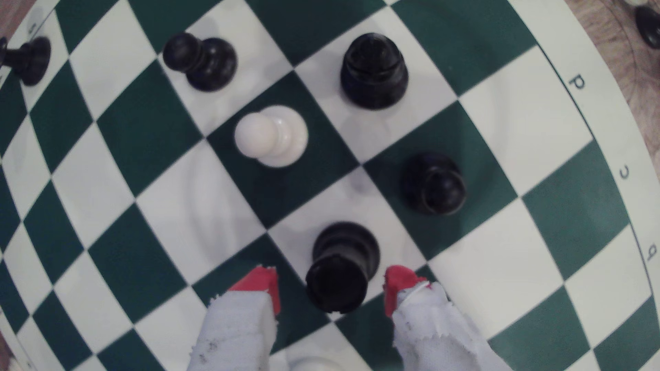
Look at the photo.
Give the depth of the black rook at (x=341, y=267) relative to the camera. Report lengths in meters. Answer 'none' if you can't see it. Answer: 0.099 metres
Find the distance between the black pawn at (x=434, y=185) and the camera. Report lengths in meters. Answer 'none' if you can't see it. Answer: 0.100 metres
